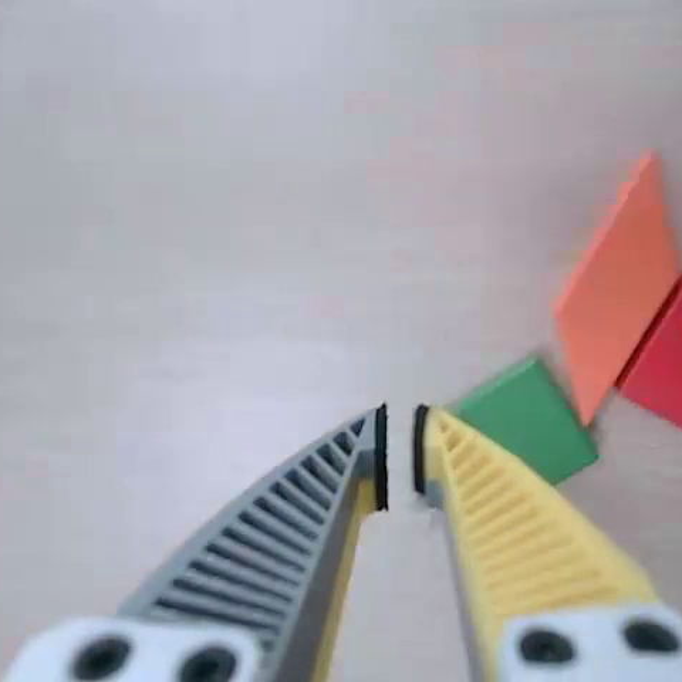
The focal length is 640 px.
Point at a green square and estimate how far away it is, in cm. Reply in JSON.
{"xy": [527, 425], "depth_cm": 18.1}
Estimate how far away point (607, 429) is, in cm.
18.7
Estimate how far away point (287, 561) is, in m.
0.086
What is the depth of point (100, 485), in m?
0.207
